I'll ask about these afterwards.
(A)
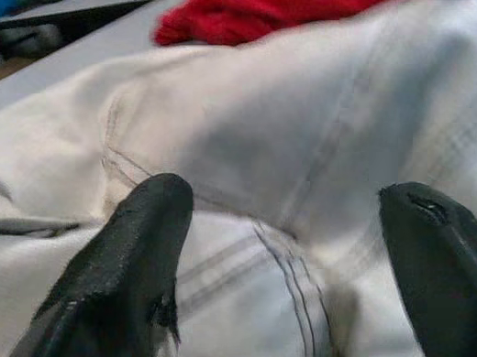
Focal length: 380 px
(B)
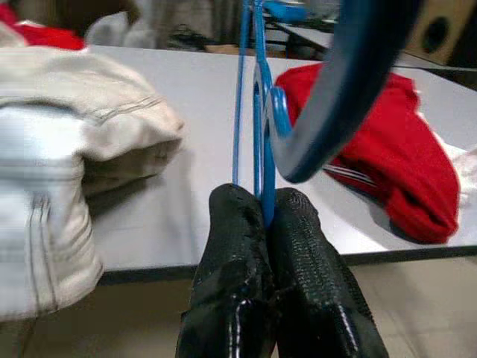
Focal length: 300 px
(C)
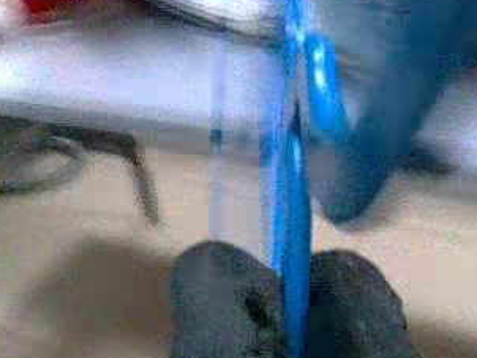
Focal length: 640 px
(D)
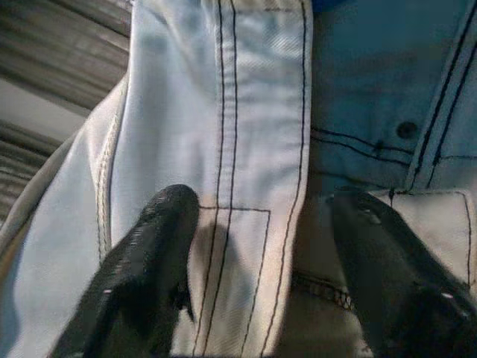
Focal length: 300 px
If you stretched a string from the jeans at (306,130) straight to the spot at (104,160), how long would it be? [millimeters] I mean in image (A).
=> Roughly 89 mm.
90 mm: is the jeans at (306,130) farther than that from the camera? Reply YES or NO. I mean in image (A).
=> YES
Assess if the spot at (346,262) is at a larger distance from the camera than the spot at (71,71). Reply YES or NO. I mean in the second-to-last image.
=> NO
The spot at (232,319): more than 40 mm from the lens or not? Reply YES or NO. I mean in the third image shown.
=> YES
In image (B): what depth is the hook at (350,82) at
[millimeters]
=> Roughly 52 mm from the viewpoint.
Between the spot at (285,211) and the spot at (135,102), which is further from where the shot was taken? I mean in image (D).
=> Farther: the spot at (135,102)
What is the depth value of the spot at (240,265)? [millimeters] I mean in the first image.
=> The spot at (240,265) sits about 112 mm away.
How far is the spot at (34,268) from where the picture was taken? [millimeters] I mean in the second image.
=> Roughly 143 mm from the viewpoint.
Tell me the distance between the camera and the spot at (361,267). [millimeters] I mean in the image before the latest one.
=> Roughly 83 mm from the viewpoint.
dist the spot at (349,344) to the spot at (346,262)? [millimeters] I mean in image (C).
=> Looks like 17 mm.
